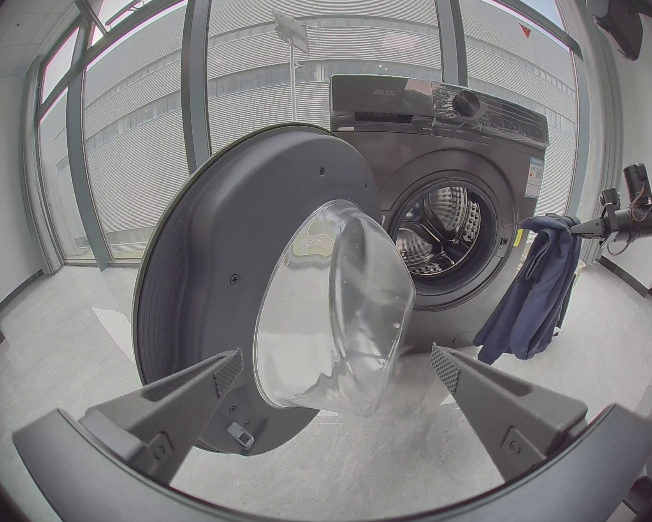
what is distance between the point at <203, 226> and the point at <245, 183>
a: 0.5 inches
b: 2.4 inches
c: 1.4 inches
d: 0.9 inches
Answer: c
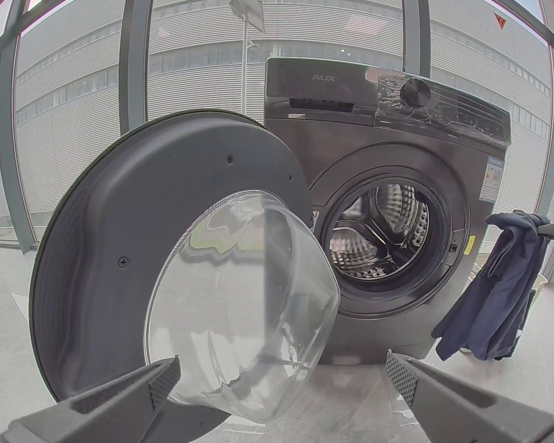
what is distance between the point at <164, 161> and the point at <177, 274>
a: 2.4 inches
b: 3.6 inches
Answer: b
